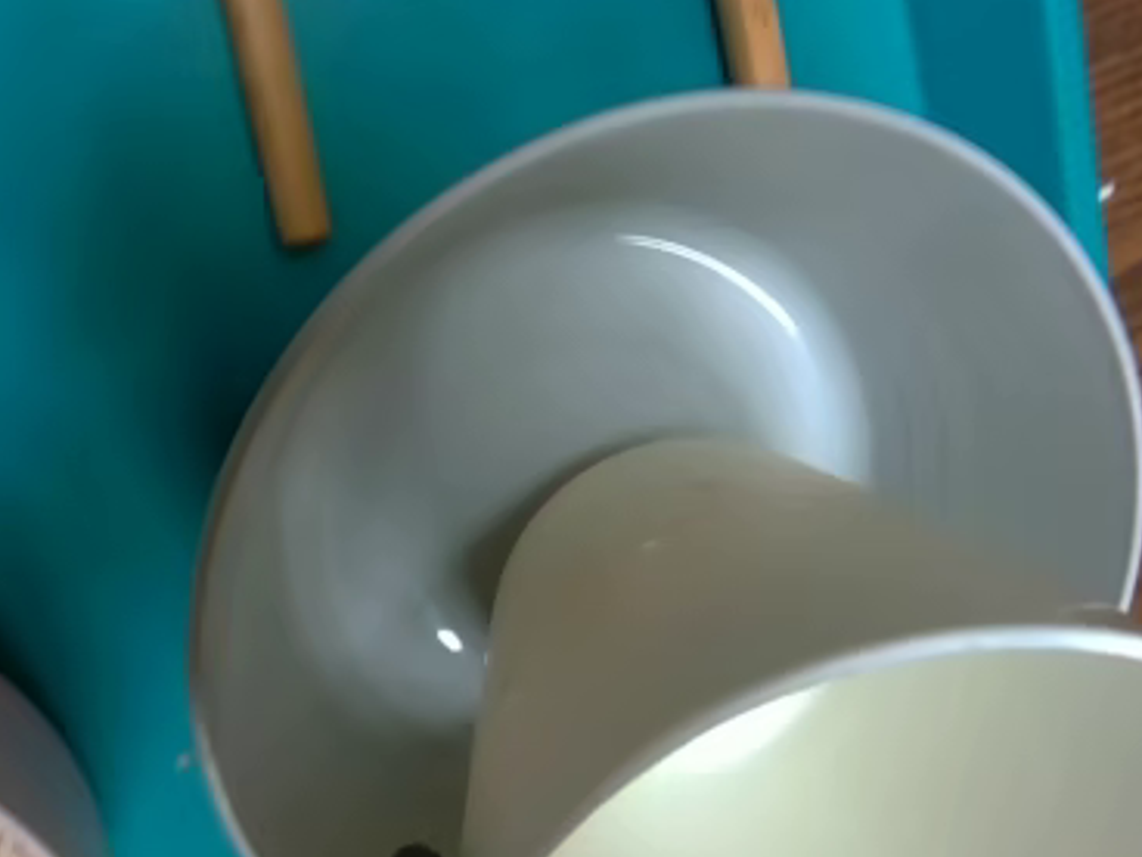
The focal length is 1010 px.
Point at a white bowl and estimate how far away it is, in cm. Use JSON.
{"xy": [755, 268], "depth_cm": 14.0}
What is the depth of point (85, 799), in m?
0.146
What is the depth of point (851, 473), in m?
0.155
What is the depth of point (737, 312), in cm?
14.4
